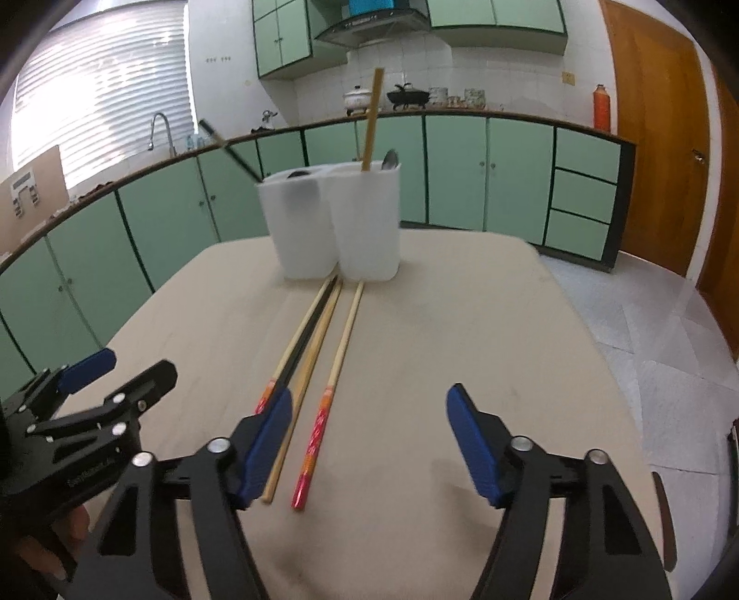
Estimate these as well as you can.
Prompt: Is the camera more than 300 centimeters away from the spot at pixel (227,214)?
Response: No

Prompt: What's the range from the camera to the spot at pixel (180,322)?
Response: 28.2 centimeters

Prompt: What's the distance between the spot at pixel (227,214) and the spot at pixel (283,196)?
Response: 146.3 centimeters

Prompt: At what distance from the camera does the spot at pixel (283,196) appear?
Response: 25.5 centimeters

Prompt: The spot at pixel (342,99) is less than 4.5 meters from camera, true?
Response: Yes

